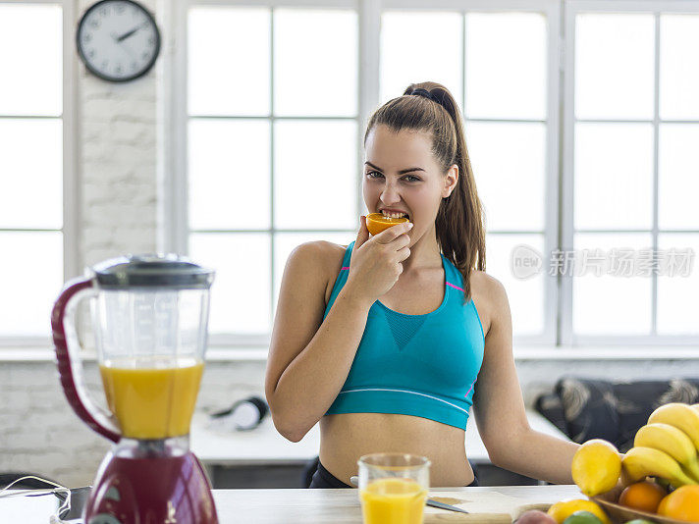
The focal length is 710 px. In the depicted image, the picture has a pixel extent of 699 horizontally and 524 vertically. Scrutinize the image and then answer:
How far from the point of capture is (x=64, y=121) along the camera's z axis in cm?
293

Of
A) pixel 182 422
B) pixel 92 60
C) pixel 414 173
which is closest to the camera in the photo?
pixel 182 422

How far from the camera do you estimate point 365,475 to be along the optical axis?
2.74 feet

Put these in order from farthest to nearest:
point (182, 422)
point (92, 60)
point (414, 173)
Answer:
point (92, 60) → point (414, 173) → point (182, 422)

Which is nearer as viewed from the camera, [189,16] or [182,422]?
[182,422]

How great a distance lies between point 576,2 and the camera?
123 inches

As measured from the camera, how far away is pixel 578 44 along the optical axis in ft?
10.4

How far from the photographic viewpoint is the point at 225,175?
3083 millimetres

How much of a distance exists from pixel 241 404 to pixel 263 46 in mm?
1525

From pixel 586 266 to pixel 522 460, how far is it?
205cm

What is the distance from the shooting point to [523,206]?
317 centimetres

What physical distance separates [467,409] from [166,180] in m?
2.01

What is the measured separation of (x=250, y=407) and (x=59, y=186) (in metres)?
1.28

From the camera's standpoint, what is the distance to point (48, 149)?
9.77ft

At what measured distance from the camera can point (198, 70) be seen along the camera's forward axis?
10.0ft

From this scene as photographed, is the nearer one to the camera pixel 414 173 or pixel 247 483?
pixel 414 173

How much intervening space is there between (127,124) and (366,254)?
1945mm

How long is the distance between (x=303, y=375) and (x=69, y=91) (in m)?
2.20

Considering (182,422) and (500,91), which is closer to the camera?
(182,422)

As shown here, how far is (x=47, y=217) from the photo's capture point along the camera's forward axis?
3.00m

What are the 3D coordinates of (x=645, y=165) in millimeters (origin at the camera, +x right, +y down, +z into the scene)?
(1328, -434, 3214)

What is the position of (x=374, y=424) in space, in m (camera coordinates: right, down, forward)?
(0.05, 0.30, 1.32)

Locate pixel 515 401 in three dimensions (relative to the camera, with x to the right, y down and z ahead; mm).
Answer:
(325, 273, 1395)
